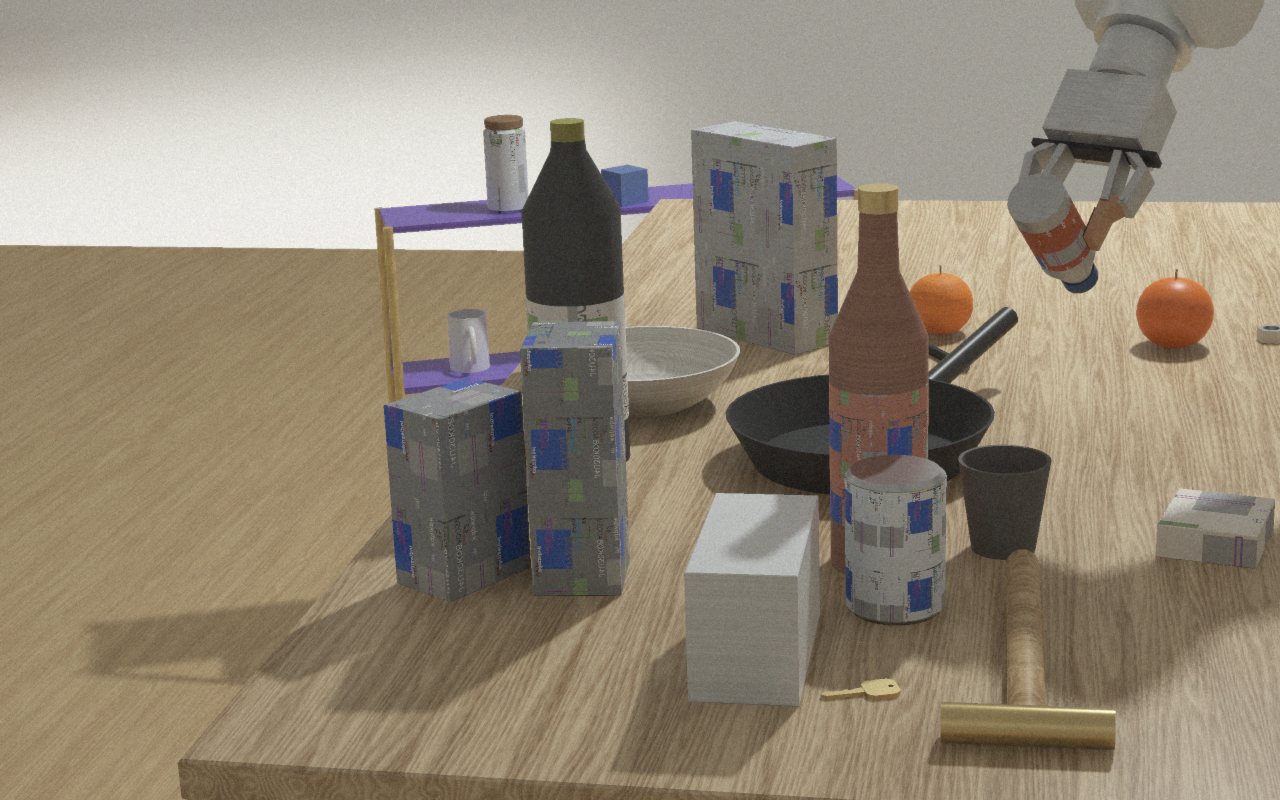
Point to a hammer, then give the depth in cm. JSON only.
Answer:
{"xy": [1026, 685], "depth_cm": 139.0}

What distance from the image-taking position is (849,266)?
2.589 meters

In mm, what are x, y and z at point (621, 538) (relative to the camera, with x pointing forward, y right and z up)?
(1627, -14, -107)

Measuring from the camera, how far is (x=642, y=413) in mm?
2024

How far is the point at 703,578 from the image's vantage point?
55.59 inches

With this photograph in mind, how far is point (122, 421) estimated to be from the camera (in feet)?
16.702

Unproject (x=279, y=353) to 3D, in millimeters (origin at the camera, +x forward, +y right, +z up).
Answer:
(5613, -958, 124)

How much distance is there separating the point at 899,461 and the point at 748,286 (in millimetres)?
720

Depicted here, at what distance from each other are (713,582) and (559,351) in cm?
24.8

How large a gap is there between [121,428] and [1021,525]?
3717 mm

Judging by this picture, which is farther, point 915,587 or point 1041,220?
point 1041,220

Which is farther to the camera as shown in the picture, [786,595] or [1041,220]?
[1041,220]

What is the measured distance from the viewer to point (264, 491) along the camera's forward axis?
4.575 m

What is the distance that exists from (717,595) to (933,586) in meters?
0.212

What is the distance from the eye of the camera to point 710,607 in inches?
55.80

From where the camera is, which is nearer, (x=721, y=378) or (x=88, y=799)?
(x=721, y=378)

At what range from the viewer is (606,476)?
1595 millimetres

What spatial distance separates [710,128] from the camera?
2280 mm
